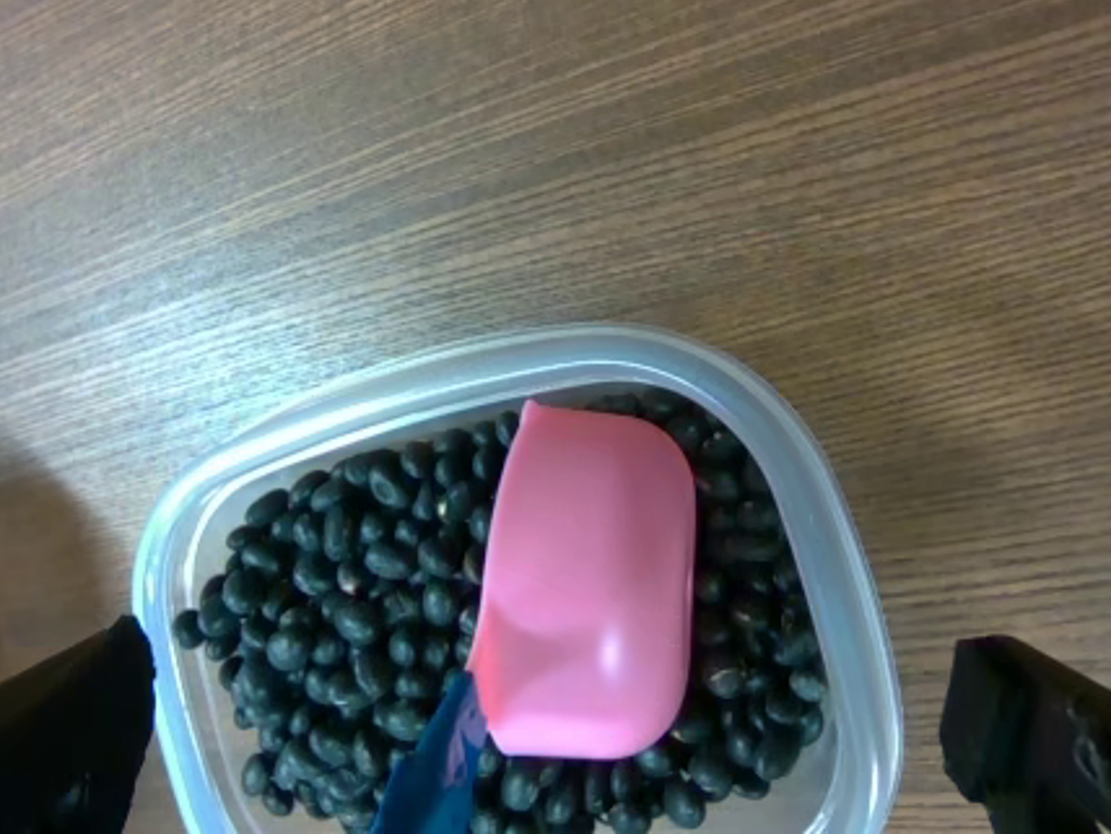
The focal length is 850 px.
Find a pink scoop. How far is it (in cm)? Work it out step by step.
Pixel: (580, 656)
Edge pixels: (565, 757), (615, 418)
Span in pixels = sqrt((615 - 565)^2 + (757 - 418)^2) = 343 px
Actual span: about 6.6 cm
Distance = focal length * actual span / span in pixels = 850 * 6.6 / 343 = 16.4 cm
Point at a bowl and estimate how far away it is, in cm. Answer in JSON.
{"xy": [447, 388], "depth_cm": 17.3}
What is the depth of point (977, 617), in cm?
20.2
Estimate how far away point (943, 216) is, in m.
0.20
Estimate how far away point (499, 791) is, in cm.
18.4
